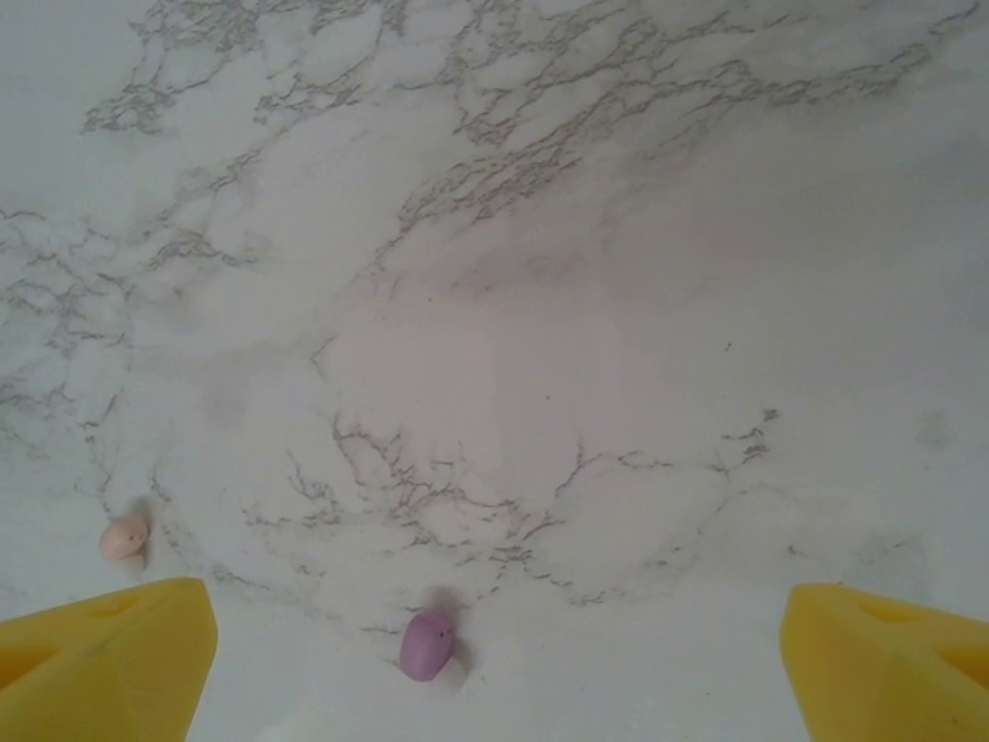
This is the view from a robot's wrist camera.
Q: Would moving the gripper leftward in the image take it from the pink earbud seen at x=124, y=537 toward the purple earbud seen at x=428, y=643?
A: no
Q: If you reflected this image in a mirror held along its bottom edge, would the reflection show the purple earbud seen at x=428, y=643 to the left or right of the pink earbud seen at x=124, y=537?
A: right
